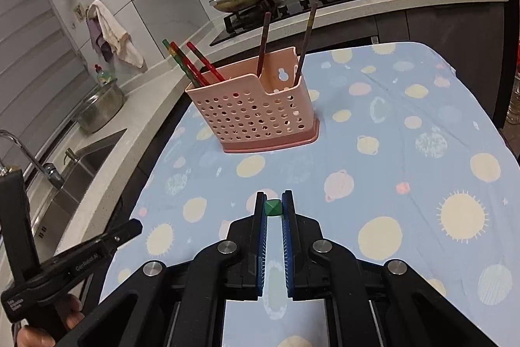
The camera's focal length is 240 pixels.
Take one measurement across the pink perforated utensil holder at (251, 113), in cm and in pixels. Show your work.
Actual span ≈ 15.8 cm
Opposite edges: (237, 62), (266, 150)
Span in pixels = √((266 − 237)² + (150 − 62)²) = 93 px
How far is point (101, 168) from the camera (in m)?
0.505
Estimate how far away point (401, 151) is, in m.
0.309
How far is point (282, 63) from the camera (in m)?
0.366
